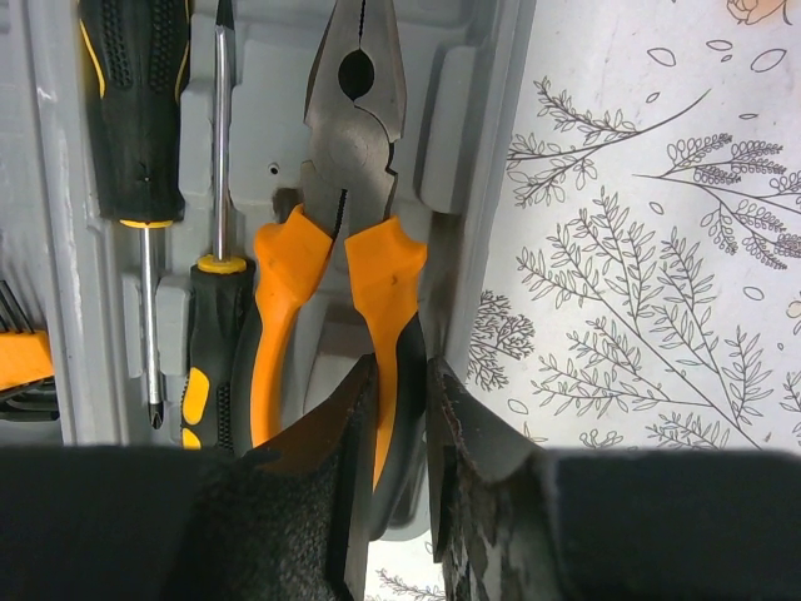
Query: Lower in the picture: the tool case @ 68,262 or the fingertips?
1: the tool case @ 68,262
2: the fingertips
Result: 2
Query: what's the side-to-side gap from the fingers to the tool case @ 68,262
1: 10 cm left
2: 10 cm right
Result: 1
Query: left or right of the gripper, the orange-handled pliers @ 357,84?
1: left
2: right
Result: 1
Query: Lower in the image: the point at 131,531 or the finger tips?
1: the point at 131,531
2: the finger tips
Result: 1
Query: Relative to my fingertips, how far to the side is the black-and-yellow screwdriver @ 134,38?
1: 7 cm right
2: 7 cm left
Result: 2
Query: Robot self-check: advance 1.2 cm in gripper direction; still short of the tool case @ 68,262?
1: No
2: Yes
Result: 2
